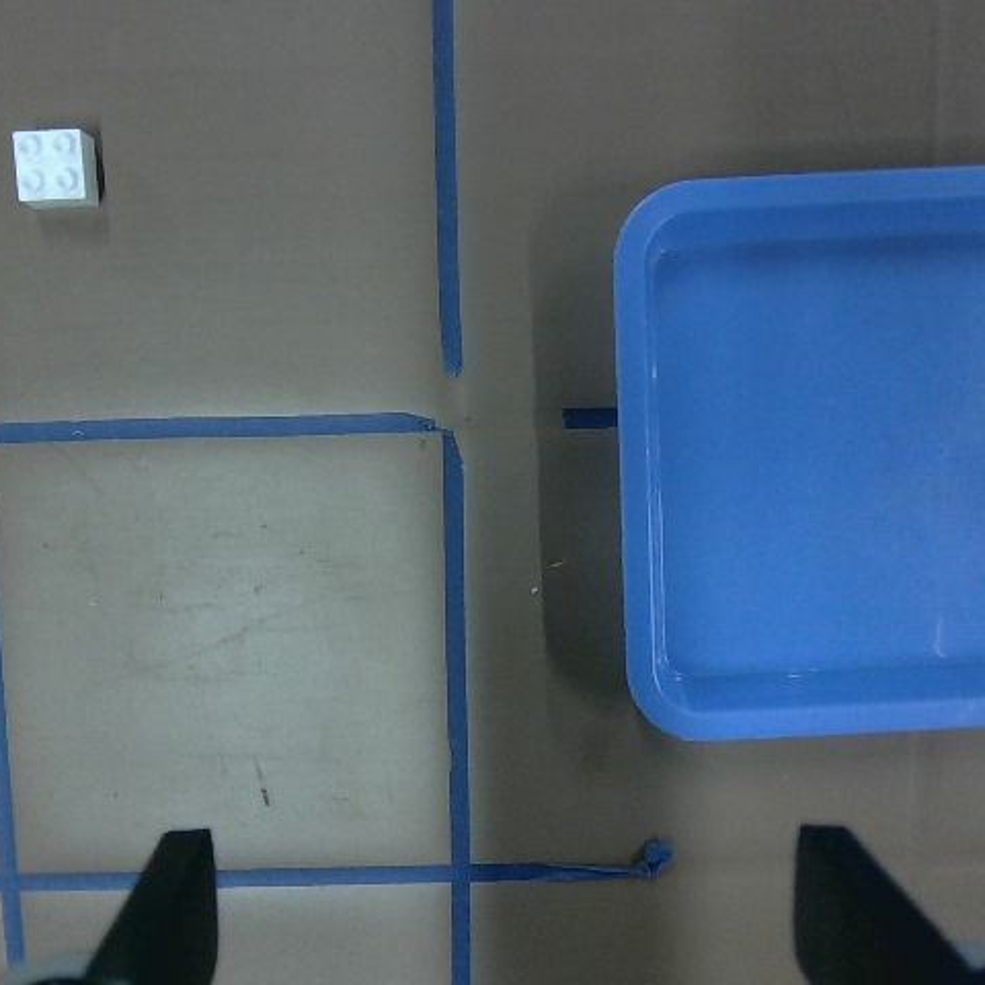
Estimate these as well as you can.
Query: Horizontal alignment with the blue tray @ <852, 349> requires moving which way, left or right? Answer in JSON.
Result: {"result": "right"}
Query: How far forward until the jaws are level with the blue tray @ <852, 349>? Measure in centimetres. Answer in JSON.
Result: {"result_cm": 32.0}
